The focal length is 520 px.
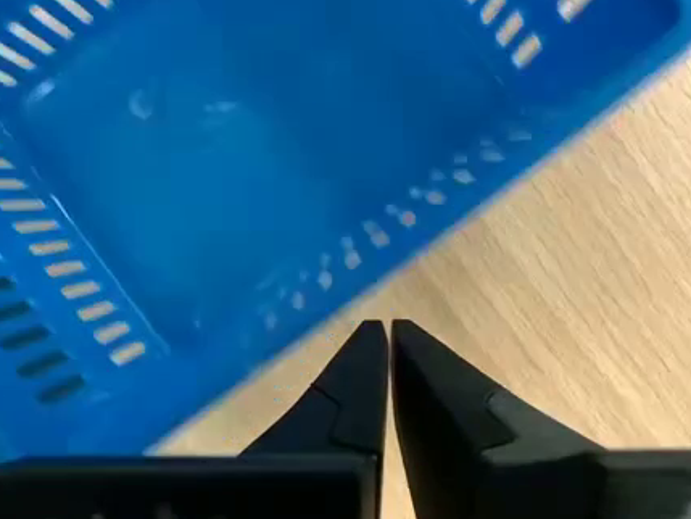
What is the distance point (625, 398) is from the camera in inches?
6.02

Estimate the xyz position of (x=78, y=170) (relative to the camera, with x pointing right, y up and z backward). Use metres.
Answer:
(-0.080, 0.027, -0.158)

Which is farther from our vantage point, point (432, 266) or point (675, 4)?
point (432, 266)

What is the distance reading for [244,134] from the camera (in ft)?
0.510

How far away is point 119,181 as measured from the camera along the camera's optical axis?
0.158 meters

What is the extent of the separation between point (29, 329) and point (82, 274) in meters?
0.031

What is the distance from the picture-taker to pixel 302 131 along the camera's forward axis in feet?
0.505

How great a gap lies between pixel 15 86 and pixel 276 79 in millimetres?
76

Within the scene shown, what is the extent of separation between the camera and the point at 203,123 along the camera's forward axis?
0.512ft

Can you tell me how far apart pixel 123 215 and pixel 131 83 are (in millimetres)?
39

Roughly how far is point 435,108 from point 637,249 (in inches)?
2.79

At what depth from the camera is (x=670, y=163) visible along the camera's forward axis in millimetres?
150

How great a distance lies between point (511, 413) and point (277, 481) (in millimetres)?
43

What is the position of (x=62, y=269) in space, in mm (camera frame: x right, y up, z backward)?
(-76, -3, -141)

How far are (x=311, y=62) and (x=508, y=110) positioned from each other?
58mm

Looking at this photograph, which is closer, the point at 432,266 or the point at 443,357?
the point at 443,357

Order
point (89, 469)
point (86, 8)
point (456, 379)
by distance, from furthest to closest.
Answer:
point (86, 8) > point (456, 379) > point (89, 469)

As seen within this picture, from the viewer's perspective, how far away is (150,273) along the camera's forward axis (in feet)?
0.517

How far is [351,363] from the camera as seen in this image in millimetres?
84

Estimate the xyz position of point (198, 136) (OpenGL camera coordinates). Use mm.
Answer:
(-43, 36, -156)

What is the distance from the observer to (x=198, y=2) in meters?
0.156

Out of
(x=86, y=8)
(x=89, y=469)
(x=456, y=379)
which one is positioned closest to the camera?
(x=89, y=469)

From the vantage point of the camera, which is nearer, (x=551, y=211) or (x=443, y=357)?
(x=443, y=357)
